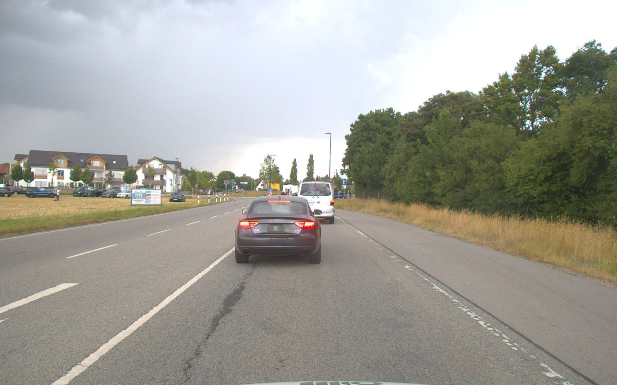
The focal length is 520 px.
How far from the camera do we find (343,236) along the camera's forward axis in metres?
17.9

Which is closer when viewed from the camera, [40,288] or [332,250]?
[40,288]

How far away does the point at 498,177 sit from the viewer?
28112 millimetres

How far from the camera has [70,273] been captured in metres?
9.55

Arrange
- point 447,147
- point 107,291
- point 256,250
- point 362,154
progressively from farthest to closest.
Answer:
1. point 362,154
2. point 447,147
3. point 256,250
4. point 107,291

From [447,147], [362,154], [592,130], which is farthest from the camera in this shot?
[362,154]

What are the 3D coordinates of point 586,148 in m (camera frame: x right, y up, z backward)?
(10.95, 1.57, -20.83)

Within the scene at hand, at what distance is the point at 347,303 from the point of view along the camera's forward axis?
23.4ft

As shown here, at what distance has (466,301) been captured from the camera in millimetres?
7405

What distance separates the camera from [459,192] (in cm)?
3489

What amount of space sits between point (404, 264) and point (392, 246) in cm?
372

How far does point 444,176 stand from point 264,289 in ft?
97.7

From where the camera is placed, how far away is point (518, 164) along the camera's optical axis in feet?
84.0

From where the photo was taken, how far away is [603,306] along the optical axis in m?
7.46

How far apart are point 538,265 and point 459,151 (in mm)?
24184

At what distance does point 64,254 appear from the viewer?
12.4 metres

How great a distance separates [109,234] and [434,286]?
13.2 m

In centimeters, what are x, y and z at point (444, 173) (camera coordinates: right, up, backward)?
(893, 105, -3547)

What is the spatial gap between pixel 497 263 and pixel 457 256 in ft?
4.64

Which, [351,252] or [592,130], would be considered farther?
[592,130]

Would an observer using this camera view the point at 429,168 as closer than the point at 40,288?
No

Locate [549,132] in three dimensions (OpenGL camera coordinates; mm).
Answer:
(11688, 2712, -25735)

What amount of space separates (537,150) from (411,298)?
20.9 m
